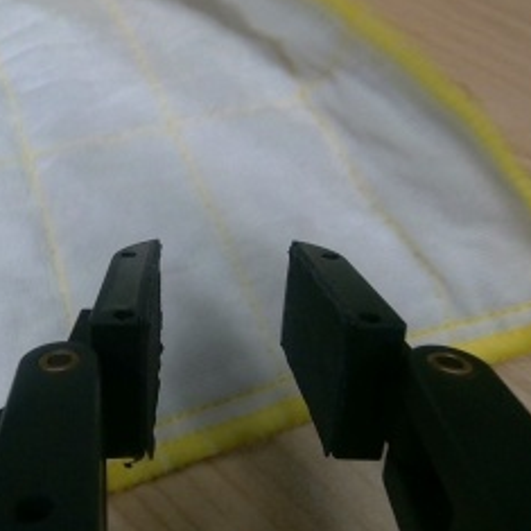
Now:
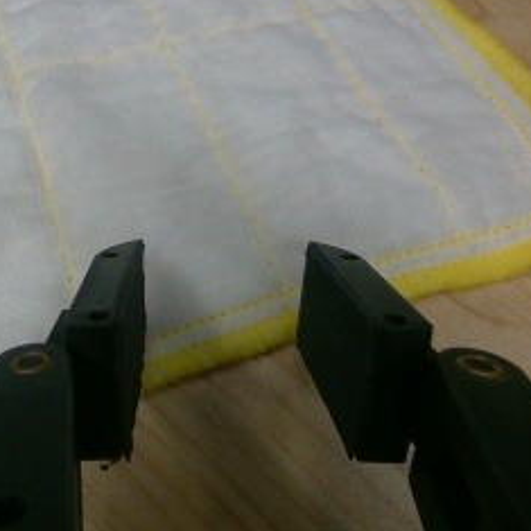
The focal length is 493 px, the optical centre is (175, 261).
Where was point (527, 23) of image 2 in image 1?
[510, 111]
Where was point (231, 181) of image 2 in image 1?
[234, 267]
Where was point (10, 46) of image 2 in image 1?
[23, 126]
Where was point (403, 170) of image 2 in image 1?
[395, 257]
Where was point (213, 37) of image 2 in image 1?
[217, 120]
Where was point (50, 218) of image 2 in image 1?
[63, 303]
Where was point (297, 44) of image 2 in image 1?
[296, 128]
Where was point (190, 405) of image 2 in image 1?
[196, 493]
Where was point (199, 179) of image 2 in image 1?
[204, 265]
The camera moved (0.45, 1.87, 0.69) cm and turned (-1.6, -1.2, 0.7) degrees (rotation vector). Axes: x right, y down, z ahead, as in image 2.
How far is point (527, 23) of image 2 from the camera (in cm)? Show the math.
In image 1: (510, 111)
Lens distortion: small
Without the rotation = (510, 111) rotated by (1.6, 1.2, -0.7) degrees = (526, 89)
Parallax in y = 89 - 23 = 66 px
Pixels from centre = 89 - 261 = -172 px
Depth = (focal length * move down - pixels from centre * move ahead) / parallax = (493 * 1.87 - (-172) * 0.69) / 66 = (921.91 - (-118.68)) / 66 = 1040.59 / 66 = 15.8 cm
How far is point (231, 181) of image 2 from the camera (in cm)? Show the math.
In image 1: (234, 267)
Lens distortion: small
Without the rotation = (234, 267) rotated by (1.6, 1.2, -0.7) degrees = (244, 252)
Parallax in y = 252 - 181 = 71 px
Pixels from centre = 252 - 261 = -9 px
Depth = (focal length * move down - pixels from centre * move ahead) / parallax = (493 * 1.87 - (-9) * 0.69) / 71 = (921.91 - (-6.21)) / 71 = 928.12 / 71 = 13.1 cm
